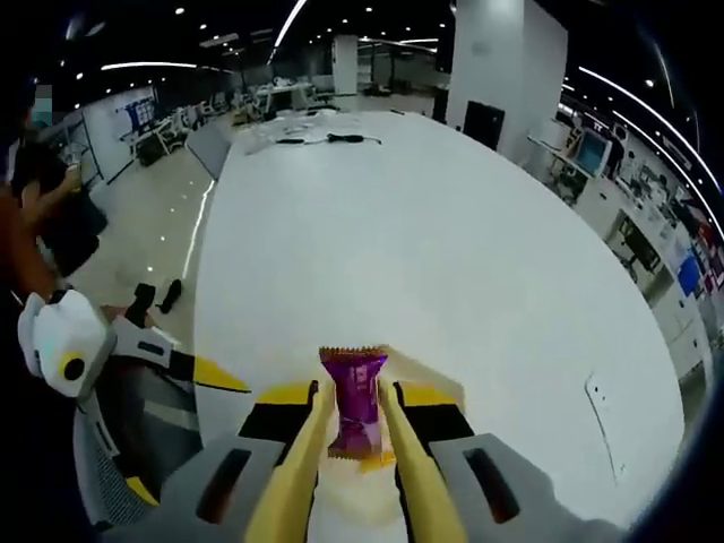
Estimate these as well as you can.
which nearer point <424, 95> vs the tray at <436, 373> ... The tray at <436, 373>
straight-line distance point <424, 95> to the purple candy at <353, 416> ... 6378mm
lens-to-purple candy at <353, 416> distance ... 107mm
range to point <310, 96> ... 4039mm
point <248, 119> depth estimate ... 3954mm
